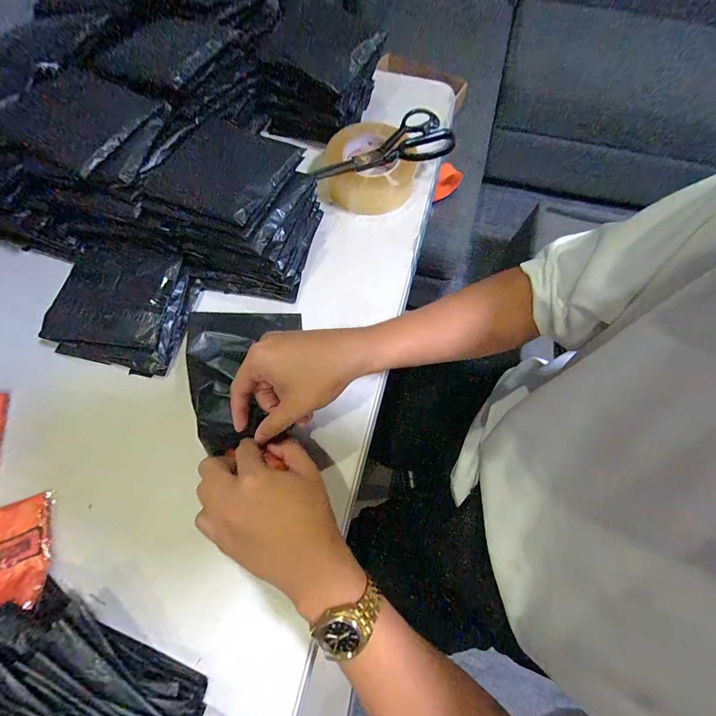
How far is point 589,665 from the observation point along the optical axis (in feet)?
0.848

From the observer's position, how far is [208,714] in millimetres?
312

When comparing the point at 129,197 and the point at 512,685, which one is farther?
the point at 512,685

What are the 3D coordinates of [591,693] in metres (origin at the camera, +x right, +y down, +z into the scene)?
(0.172, 0.247, 0.250)

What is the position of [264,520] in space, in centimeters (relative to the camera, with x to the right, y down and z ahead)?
(-7.5, 13.1, 27.4)

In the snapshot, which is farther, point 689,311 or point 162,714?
point 162,714

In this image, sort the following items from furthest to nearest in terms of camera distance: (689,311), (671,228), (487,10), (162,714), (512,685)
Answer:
(512,685) → (487,10) → (162,714) → (671,228) → (689,311)

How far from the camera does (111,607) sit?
13.43 inches

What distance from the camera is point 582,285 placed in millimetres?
303

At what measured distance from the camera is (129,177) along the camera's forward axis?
369 millimetres

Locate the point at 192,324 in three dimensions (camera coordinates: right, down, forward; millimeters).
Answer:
(-194, -40, 399)

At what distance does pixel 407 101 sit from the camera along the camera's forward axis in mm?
597

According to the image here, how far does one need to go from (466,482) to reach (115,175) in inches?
22.76

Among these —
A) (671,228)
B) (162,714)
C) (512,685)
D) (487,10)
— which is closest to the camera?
(671,228)

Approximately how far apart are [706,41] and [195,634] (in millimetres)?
960

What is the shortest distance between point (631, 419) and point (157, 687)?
453mm

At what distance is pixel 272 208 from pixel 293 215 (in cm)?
3.2

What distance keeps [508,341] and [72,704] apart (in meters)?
0.504

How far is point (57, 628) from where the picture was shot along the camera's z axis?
0.981ft

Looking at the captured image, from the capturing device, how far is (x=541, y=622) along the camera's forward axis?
31.3 cm

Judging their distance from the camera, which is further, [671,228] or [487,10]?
[487,10]

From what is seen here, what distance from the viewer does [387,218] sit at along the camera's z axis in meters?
0.505

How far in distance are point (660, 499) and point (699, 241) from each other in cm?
17.7
